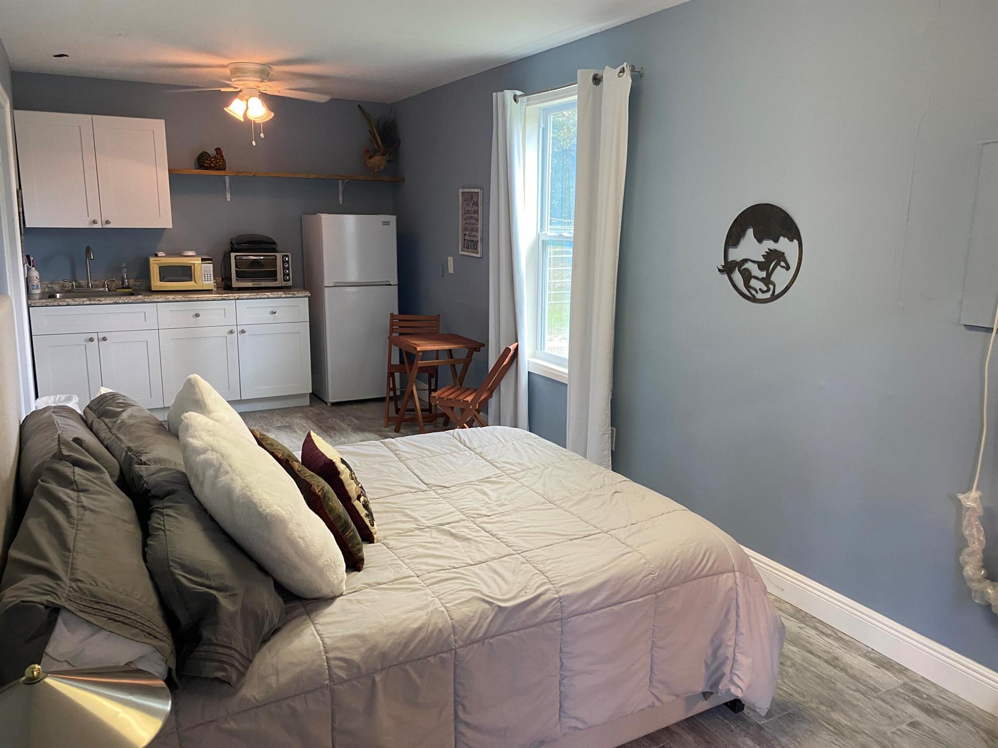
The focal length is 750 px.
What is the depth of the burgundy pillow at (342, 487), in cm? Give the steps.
Opposite edges: (304, 438), (376, 530)
Actual size ≈ 35.5 cm
Size in the image = √((376 - 304)² + (530 - 438)²) = 117 px
Distance from the camera = focal length · actual size / size in the image = 750 · 35.5 / 117 = 227.6 cm
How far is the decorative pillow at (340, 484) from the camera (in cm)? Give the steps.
Opposite edges: (304, 438), (376, 530)
Actual size ≈ 35.5 cm
Size in the image = √((376 - 304)² + (530 - 438)²) = 117 px
Distance from the camera = focal length · actual size / size in the image = 750 · 35.5 / 117 = 227.6 cm
